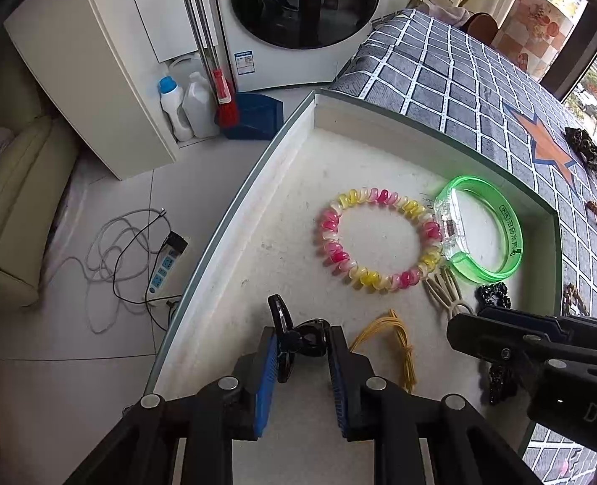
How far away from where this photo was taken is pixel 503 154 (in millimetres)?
189

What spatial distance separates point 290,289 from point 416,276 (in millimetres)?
71

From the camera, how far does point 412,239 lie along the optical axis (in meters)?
0.147

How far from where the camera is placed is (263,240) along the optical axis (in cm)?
15.0

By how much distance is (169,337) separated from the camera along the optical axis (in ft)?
0.333

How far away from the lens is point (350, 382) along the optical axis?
0.249ft

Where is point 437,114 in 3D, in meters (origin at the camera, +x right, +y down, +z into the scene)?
(0.132, -0.128, 0.205)

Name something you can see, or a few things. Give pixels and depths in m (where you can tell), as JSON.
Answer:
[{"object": "black beaded clip", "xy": [494, 296], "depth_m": 0.131}, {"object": "glossy black hair clip", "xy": [309, 338], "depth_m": 0.115}, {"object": "white tray", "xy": [427, 145], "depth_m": 0.154}, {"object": "pink-and-yellow spiral hair tie", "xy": [330, 229]}, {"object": "yellow cord", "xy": [401, 338]}, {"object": "beige rabbit clip", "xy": [444, 287], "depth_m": 0.135}]

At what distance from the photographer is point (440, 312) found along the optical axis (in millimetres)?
131

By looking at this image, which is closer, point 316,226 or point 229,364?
point 229,364

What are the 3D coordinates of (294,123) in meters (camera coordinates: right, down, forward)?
(-0.003, -0.074, 0.149)

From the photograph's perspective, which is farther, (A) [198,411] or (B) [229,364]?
(B) [229,364]

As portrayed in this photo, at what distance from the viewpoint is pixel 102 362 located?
1.964 ft

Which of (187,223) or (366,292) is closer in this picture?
(366,292)

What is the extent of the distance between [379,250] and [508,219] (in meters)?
0.113

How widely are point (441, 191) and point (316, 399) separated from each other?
15.6 cm

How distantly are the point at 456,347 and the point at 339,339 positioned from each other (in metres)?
0.062

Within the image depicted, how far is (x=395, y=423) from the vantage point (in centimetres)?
5.4
